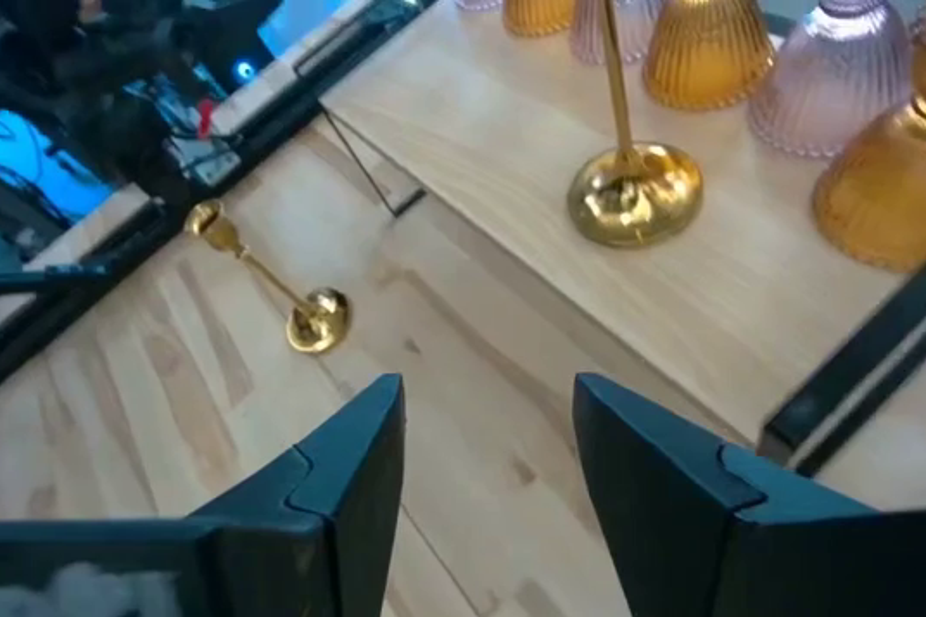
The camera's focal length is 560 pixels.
fingertip line-up move for the end amber holder @ column 913, row 178 (metres; positive means right and down): (+0.165, -0.028)
range to the gold candlestick @ column 318, row 325 from gripper tips (metres): 0.423
range to the end amber holder @ column 913, row 178 (metres): 0.210
